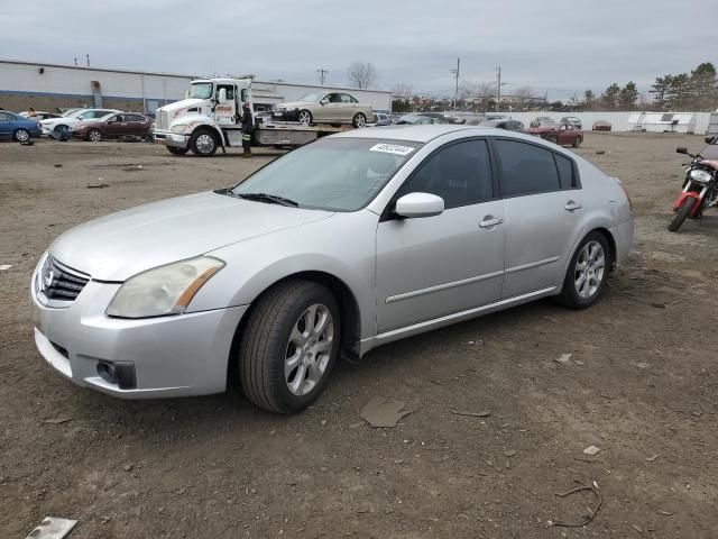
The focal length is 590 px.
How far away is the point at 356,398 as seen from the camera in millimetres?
3467

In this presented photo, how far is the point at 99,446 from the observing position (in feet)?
9.62

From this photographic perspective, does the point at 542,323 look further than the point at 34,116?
No

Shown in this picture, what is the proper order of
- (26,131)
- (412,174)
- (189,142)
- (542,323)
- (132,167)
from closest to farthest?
(412,174)
(542,323)
(132,167)
(189,142)
(26,131)

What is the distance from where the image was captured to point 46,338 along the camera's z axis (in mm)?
3115

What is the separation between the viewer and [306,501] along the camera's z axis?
8.41ft

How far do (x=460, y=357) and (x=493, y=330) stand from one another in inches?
24.4

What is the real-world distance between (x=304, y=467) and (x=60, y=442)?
124cm

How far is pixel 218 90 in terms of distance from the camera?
69.4 feet

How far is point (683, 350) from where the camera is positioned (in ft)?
13.9

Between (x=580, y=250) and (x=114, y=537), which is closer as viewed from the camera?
(x=114, y=537)

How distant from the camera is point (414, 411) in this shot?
3.33 metres

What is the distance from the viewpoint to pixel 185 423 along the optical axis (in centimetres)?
316

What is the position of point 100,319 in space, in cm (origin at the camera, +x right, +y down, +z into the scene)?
(-120, 23, 274)

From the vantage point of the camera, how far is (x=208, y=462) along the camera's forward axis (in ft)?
9.27

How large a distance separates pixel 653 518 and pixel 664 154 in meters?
27.2

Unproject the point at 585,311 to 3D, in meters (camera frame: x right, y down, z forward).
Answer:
(1.93, 0.36, 5.04)

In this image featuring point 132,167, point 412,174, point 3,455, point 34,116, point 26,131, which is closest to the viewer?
point 3,455

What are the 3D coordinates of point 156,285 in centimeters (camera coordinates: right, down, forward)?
(-95, 8, 279)

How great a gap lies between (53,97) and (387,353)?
50442 mm

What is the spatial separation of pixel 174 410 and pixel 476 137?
2.72 metres

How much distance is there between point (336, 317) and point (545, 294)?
209cm

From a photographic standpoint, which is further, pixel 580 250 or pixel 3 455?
pixel 580 250
